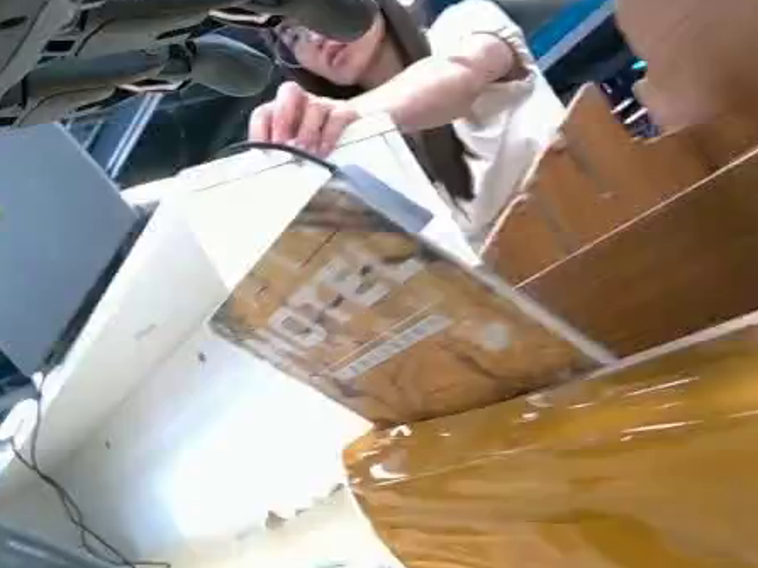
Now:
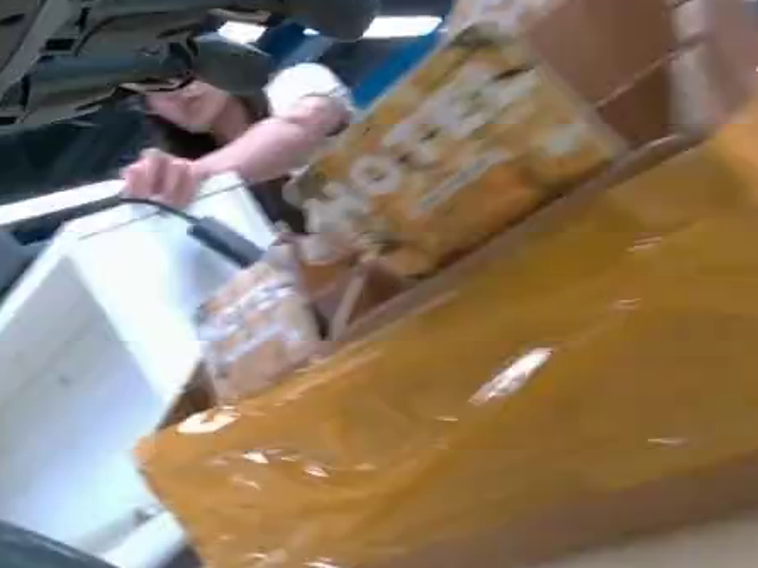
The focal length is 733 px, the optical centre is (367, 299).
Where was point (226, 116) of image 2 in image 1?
[376, 64]
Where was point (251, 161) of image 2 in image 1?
[407, 104]
